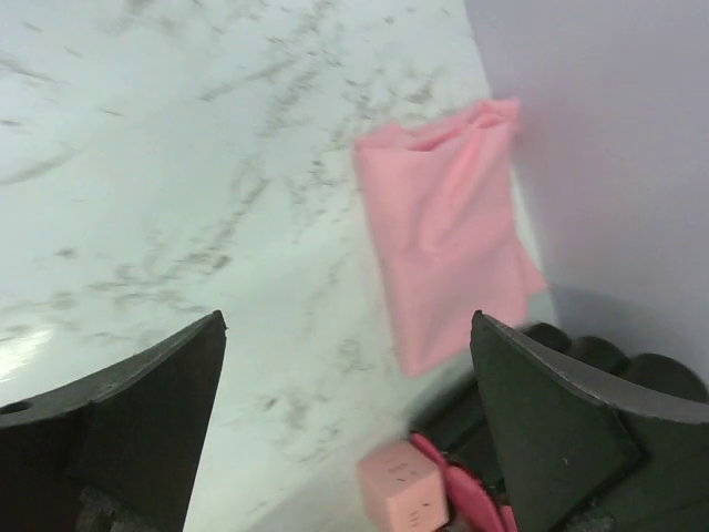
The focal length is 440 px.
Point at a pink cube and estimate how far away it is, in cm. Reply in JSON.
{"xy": [400, 481], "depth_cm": 38.5}
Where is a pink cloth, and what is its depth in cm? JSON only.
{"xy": [454, 259], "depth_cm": 42.0}
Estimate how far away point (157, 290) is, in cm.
31.2
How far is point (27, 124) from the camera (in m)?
0.26
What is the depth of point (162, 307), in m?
0.32
